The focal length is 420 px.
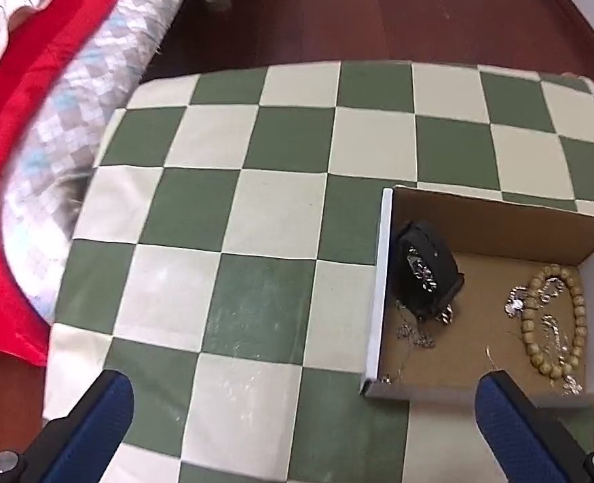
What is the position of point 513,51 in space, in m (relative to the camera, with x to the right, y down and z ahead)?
(0.643, -0.569, 1.031)

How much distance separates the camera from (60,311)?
11.92 inches

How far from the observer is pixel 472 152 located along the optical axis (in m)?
0.34

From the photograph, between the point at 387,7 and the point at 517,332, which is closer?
the point at 517,332

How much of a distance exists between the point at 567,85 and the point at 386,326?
1.157 ft

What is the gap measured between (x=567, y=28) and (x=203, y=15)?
1256mm

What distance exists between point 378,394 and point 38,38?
0.58m

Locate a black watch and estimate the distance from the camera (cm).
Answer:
(425,267), 22.8 cm

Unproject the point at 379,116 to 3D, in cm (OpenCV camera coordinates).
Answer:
(7.5, -11.4, 36.5)

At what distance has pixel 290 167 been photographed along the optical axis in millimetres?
345

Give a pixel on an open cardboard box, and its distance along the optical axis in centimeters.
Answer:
(503, 209), 24.0 centimeters

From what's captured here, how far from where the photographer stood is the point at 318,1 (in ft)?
3.91

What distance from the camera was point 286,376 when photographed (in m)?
0.27

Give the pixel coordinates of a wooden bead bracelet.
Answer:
(574, 314)

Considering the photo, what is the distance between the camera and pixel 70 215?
36.2 centimetres

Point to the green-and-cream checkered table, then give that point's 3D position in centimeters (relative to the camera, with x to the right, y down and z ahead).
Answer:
[245,267], at (-3.8, 1.9, 30.8)

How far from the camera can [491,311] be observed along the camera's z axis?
27.3 cm

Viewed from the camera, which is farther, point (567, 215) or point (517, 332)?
point (517, 332)

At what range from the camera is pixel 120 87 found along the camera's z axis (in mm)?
458

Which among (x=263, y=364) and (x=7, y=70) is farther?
(x=7, y=70)

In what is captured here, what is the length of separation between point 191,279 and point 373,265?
0.14m
